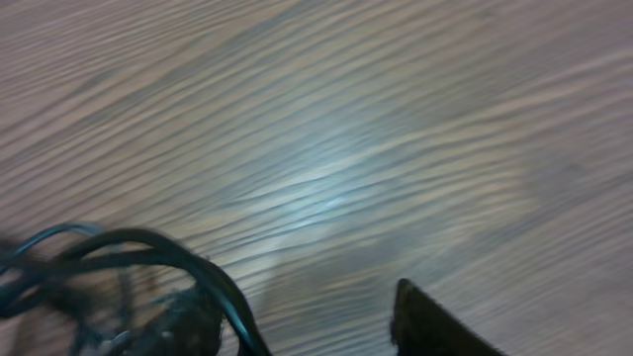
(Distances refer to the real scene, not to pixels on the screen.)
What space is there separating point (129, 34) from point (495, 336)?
12.03 inches

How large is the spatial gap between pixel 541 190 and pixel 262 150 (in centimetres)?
17.2

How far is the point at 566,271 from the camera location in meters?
0.181

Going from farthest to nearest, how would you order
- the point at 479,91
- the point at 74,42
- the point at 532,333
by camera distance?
the point at 74,42 > the point at 479,91 > the point at 532,333

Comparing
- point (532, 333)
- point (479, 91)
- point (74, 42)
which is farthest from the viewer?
point (74, 42)

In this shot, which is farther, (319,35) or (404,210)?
(319,35)

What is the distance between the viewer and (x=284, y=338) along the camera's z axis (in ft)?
0.596

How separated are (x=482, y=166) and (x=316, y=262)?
4.58 inches

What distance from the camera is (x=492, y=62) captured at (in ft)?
0.688

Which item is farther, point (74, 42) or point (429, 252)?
point (74, 42)

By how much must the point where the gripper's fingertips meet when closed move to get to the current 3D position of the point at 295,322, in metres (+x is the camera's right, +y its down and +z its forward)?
(-0.011, 0.049, 0.088)

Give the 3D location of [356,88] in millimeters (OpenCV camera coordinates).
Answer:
(28, -58, 211)

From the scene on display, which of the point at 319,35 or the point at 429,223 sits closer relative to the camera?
the point at 429,223

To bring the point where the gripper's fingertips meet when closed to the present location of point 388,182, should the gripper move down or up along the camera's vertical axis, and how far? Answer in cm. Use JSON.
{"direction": "up", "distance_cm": 3.1}

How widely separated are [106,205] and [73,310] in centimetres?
6.4

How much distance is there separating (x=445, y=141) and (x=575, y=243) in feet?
0.306

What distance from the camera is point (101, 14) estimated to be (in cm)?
23.3

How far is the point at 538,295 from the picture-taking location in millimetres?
179

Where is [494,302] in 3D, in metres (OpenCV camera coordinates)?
(0.102, 0.071, 0.180)

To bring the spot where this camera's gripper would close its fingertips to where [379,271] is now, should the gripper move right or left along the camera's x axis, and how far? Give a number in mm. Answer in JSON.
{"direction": "right", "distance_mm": 38}

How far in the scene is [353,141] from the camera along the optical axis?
0.203 meters

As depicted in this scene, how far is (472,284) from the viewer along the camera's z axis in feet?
0.599

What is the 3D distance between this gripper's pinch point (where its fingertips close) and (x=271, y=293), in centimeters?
10.1

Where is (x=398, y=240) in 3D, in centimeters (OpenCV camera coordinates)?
(5.0, 3.8, 19.0)

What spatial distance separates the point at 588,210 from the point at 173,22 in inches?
11.66

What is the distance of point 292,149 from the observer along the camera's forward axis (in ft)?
0.670

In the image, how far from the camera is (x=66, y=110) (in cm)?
21.8
